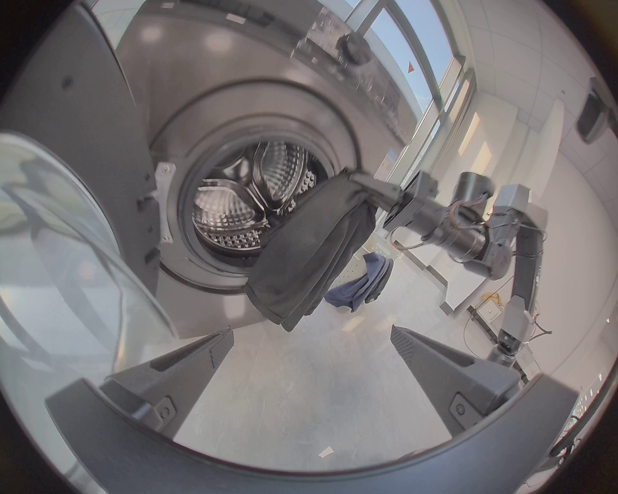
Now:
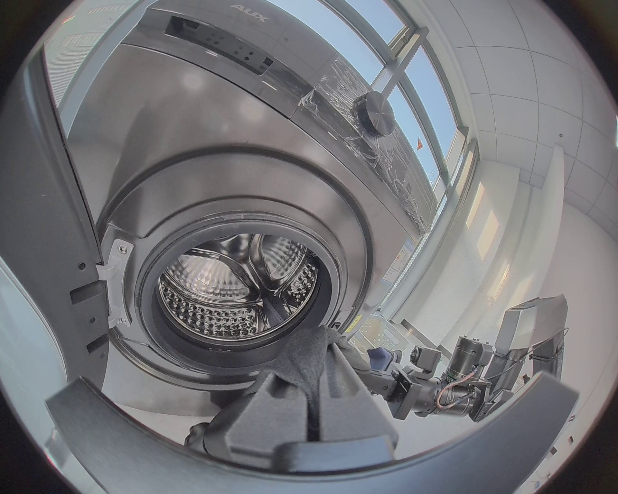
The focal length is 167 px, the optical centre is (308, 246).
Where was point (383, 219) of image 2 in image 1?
[366, 129]
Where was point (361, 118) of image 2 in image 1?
[345, 53]
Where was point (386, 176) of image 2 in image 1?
[367, 95]
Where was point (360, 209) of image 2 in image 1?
[347, 121]
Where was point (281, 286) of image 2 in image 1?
[283, 204]
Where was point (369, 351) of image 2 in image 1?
[364, 256]
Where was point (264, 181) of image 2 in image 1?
[274, 103]
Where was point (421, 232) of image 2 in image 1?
[402, 143]
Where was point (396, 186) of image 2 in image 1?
[376, 103]
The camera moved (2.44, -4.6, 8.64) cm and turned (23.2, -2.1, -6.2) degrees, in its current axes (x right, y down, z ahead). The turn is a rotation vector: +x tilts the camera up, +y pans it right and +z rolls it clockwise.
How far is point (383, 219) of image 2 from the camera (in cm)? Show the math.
Match in image 1: (366, 129)
Lens distortion: too large to triangulate
Estimated depth ≈ 26.0 cm
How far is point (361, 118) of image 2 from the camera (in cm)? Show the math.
Match in image 1: (345, 53)
Lens distortion: too large to triangulate
Estimated depth ≈ 16.2 cm
